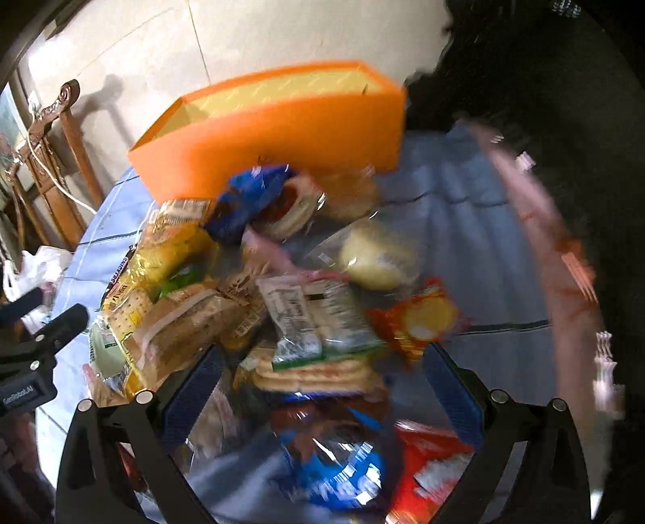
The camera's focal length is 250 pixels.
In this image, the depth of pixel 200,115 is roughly 36.7 centimeters.
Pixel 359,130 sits 24.9 centimeters from the camera.
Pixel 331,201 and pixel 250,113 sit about 12.9 centimeters from each other.
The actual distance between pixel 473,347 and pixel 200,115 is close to 55.4 centimeters.
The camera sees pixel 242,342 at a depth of 18.0 centimeters.
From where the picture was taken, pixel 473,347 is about 18.4 centimeters away.
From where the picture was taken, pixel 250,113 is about 21.1 centimeters away.
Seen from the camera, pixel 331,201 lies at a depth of 24.4 centimeters.
